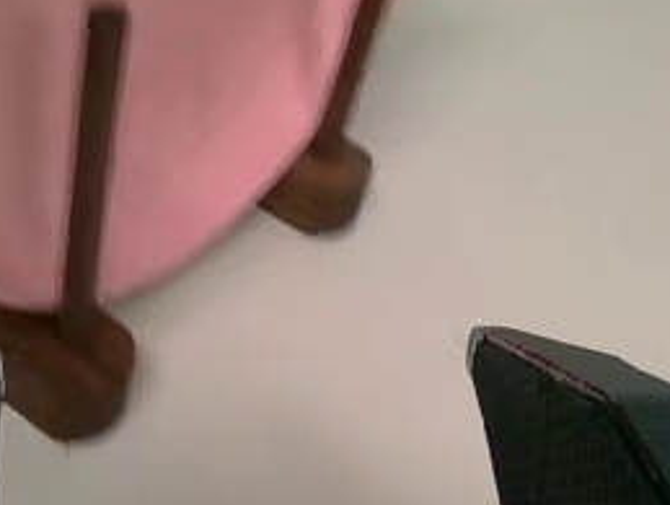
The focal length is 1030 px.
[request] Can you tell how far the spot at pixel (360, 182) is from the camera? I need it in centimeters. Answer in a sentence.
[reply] In this image, the depth of the spot at pixel (360, 182) is roughly 28 cm.
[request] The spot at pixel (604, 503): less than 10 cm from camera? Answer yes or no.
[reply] yes
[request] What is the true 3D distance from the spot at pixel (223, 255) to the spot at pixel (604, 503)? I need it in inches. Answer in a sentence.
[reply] The vector from the spot at pixel (223, 255) to the spot at pixel (604, 503) has a length of 8 in.
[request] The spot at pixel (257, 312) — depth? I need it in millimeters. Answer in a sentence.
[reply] Along the camera's viewing axis, the spot at pixel (257, 312) is 253 mm out.
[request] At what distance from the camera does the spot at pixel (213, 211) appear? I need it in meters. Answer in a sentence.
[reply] In this image, the depth of the spot at pixel (213, 211) is roughly 0.26 m.
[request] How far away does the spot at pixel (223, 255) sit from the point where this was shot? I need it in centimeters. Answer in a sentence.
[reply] The camera sees the spot at pixel (223, 255) at a depth of 27 cm.
